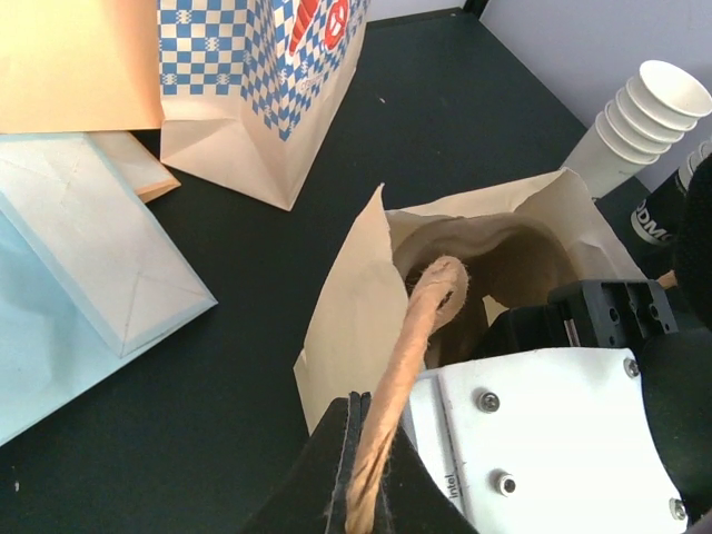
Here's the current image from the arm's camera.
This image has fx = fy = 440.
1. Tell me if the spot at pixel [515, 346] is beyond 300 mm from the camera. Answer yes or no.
No
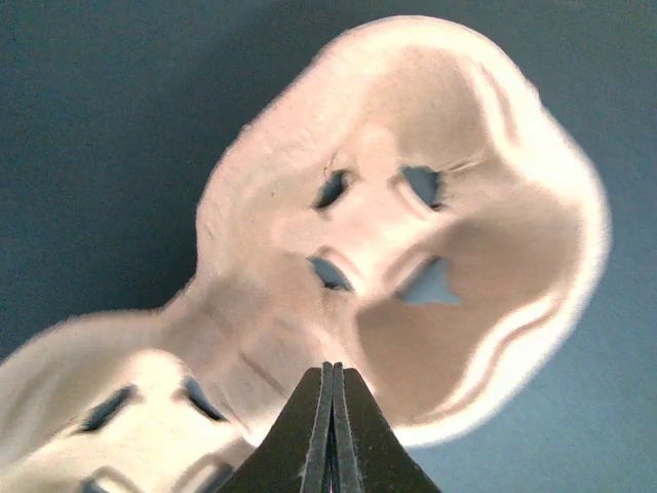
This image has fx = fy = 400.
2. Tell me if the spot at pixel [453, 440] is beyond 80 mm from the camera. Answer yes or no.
Yes
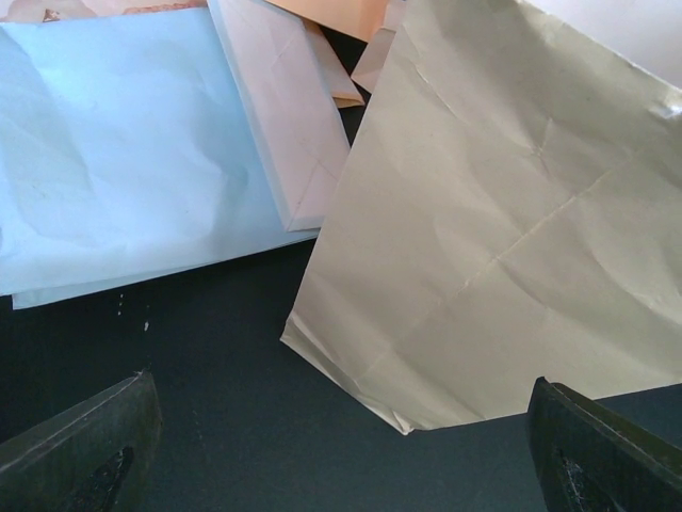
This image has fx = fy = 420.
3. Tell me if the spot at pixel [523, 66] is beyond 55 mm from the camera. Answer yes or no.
Yes
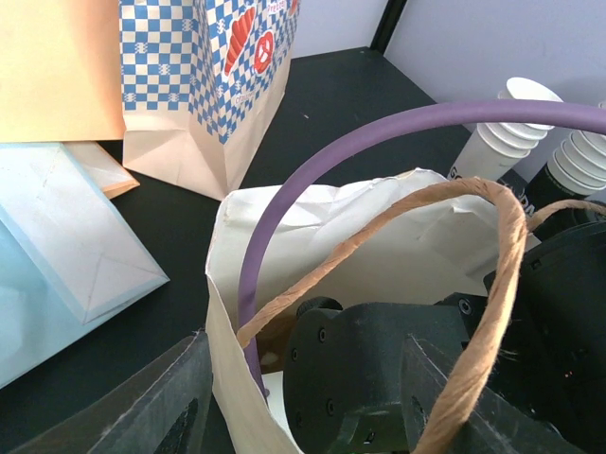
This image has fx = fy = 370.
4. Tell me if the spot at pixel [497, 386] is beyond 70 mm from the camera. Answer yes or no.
Yes
